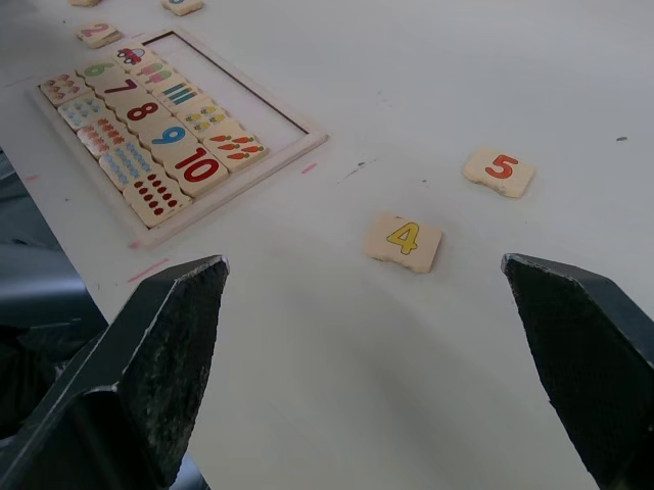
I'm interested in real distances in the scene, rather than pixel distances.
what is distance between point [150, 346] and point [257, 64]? 28.4 centimetres.
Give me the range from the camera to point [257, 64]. 30.1 centimetres.
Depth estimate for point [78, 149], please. 25.4 centimetres.
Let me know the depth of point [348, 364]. 17.0 centimetres.
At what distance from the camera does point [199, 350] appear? 8.0 centimetres.
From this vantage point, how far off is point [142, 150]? 24.8 centimetres.
